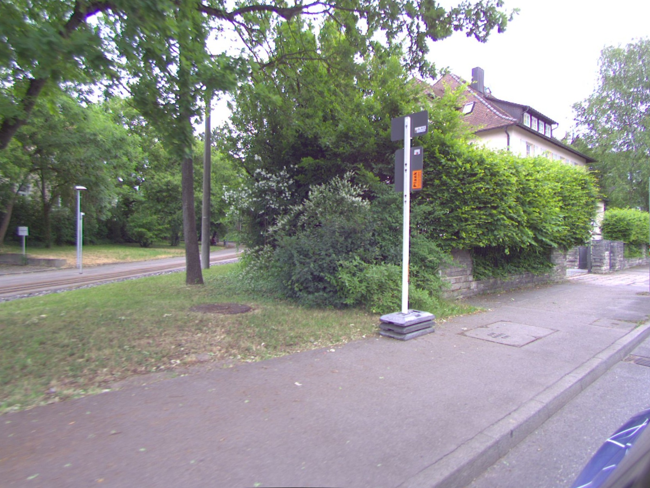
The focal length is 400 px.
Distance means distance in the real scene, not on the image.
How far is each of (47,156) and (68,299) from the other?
22553 millimetres

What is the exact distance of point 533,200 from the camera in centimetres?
1019

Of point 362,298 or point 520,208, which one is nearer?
point 362,298

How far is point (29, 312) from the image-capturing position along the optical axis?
6.03m

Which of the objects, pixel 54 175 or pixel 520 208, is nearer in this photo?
pixel 520 208

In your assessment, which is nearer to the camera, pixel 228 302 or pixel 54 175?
pixel 228 302

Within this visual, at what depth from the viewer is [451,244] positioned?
28.4 ft

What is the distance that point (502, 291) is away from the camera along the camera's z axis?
1043cm

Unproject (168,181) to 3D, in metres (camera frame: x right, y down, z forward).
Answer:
(-12.83, -4.89, 32.25)

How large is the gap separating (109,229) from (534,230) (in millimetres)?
34533

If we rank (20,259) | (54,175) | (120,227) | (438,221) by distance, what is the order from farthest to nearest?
(120,227) → (54,175) → (20,259) → (438,221)

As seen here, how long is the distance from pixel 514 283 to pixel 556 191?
8.84 feet

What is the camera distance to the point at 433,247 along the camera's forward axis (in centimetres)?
816

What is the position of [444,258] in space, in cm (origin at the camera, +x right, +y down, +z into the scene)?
(245, 28, 852)

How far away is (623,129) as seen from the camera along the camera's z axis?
30594 mm

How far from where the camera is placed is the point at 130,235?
122 ft

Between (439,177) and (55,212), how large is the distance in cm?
2875

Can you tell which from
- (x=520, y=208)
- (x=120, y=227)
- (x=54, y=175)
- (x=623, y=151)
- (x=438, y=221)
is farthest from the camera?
(x=120, y=227)

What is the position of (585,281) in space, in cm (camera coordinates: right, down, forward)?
(821, 114, 1342)

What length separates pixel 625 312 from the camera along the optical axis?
7.95 m

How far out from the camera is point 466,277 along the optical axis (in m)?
9.57

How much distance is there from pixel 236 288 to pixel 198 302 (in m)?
1.91

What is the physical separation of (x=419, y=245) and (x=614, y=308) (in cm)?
403
